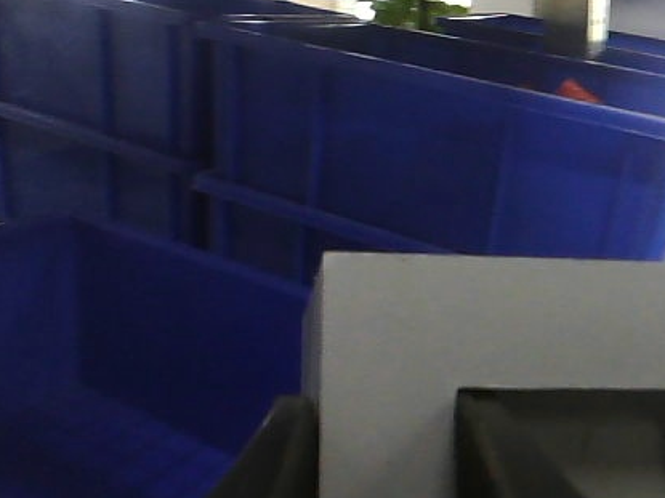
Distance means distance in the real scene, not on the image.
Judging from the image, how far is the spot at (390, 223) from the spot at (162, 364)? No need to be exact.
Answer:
~237mm
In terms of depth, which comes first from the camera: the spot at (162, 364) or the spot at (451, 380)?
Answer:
the spot at (451, 380)
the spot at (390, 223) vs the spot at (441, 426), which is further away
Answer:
the spot at (390, 223)
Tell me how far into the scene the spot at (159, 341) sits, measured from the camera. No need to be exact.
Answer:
~687mm
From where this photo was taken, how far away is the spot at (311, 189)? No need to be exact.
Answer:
~766mm
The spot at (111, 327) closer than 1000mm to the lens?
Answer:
yes
